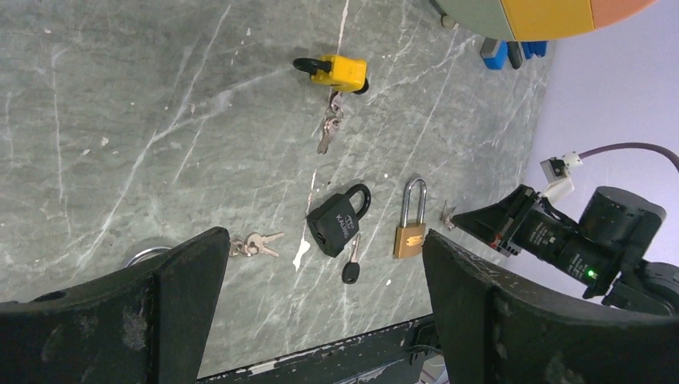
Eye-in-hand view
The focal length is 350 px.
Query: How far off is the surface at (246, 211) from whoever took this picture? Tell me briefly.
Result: I'd say 327mm.
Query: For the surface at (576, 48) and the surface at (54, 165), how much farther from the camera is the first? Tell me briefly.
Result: Depth difference is 547mm.
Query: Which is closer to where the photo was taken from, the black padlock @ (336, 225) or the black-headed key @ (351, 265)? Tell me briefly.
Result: The black padlock sits closer.
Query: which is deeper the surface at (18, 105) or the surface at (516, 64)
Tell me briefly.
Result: The farther one is the surface at (516, 64).
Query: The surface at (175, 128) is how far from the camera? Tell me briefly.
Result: It's 271mm away.
